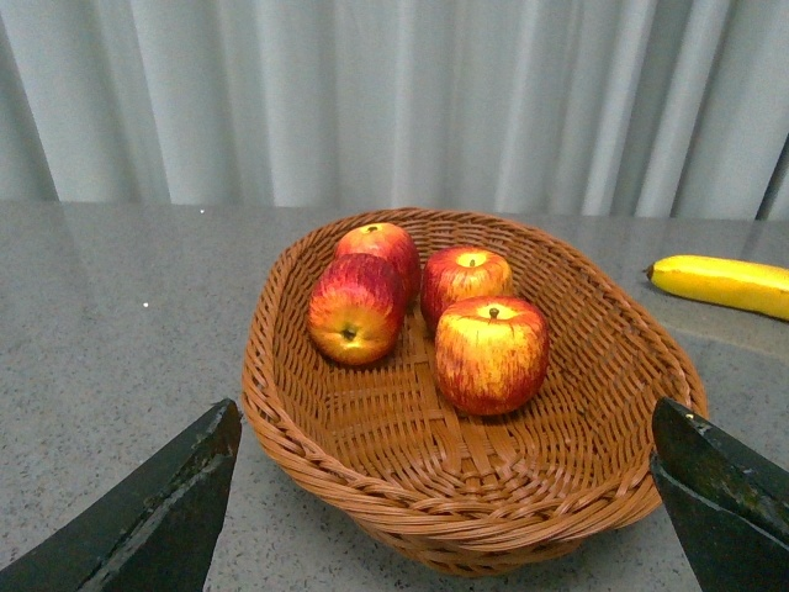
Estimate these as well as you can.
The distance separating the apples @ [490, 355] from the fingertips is 16.5 centimetres.
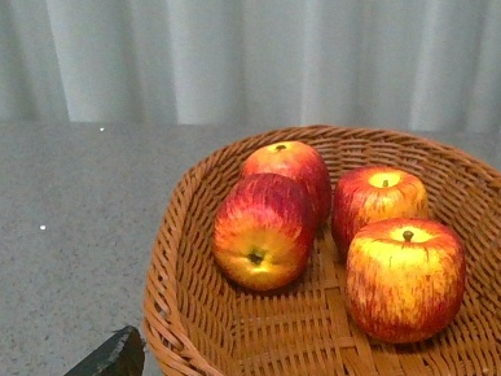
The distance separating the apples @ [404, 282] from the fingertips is 16.6 centimetres.
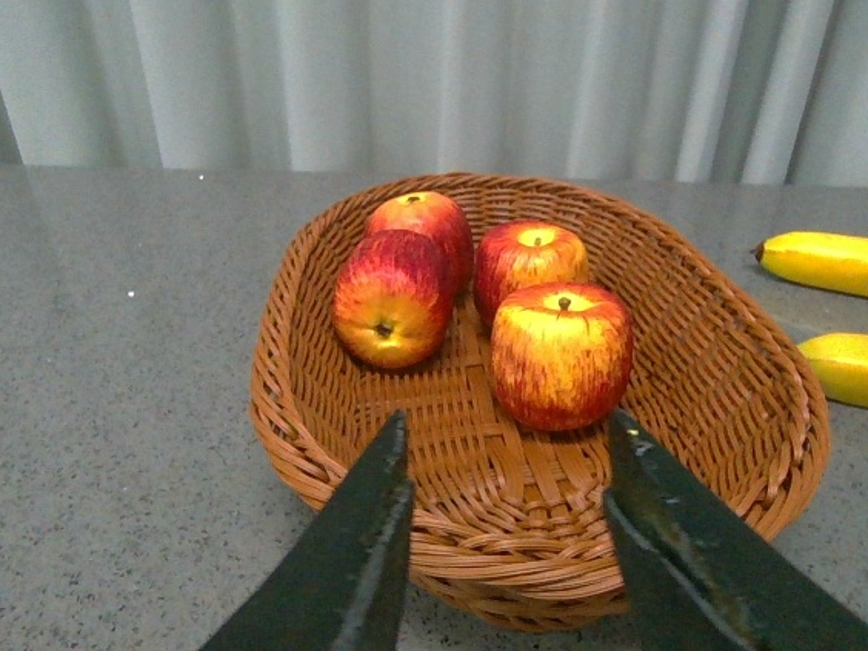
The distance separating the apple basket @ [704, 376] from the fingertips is 22.9 centimetres.
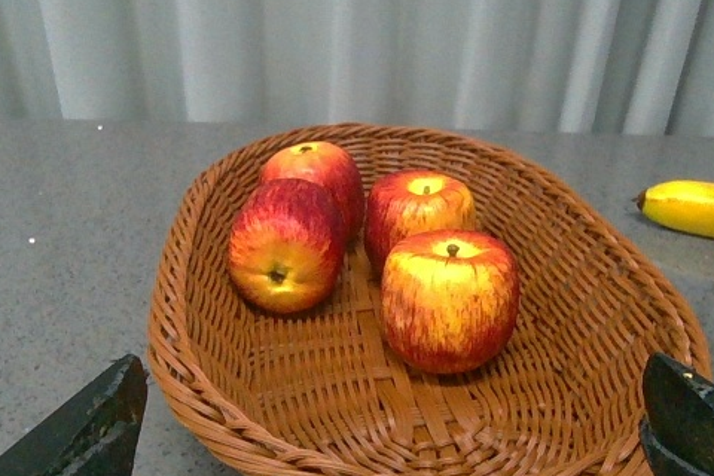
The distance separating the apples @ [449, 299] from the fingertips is 16.5 centimetres.
